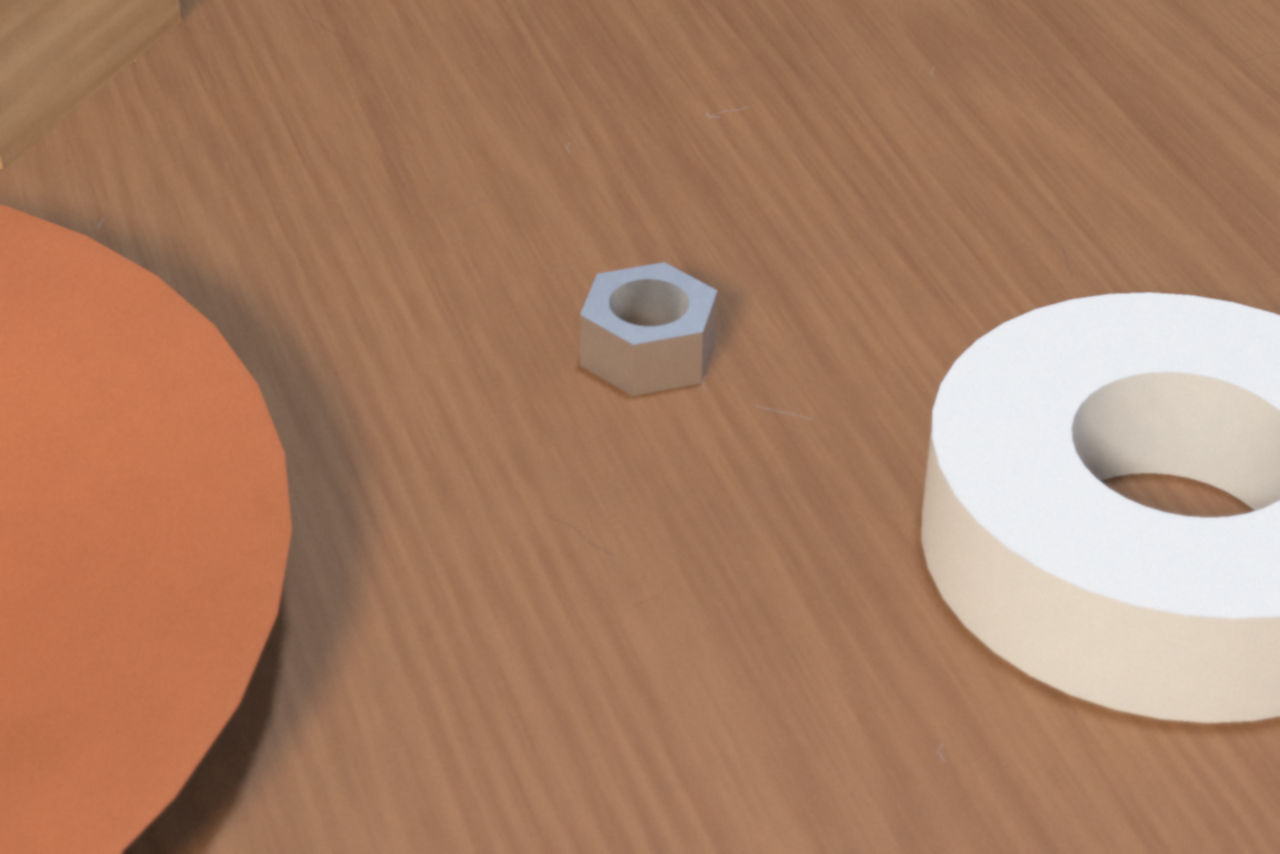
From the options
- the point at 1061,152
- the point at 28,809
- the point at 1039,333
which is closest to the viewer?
the point at 28,809

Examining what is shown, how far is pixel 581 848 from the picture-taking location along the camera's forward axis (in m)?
0.298

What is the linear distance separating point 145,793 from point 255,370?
0.104 m

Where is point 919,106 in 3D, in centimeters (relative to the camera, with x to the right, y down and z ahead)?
(5.1, -5.8, 43.6)

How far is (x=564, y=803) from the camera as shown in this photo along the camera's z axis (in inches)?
11.97

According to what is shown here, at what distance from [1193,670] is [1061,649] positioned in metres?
0.017

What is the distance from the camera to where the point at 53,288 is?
36.5 centimetres

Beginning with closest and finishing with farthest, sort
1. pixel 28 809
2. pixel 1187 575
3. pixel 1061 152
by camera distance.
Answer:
pixel 28 809 → pixel 1187 575 → pixel 1061 152

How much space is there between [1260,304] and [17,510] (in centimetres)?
19.8

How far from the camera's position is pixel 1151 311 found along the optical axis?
0.355 metres

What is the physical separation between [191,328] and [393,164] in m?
0.076

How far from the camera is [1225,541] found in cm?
31.5

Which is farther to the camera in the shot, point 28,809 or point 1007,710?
point 1007,710

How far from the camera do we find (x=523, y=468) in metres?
0.355

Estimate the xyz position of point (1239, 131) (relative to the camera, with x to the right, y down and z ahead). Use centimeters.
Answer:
(10.8, -5.3, 43.0)

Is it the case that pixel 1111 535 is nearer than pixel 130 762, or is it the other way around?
pixel 130 762

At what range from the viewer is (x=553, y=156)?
42.2 centimetres

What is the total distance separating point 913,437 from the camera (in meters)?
0.362

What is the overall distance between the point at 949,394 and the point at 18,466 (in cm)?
13.4

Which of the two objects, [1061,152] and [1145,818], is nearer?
[1145,818]

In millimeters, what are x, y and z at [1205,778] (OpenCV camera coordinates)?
(73, 45, 308)

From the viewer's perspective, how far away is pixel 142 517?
32.8 cm

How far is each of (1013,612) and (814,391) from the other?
64 mm
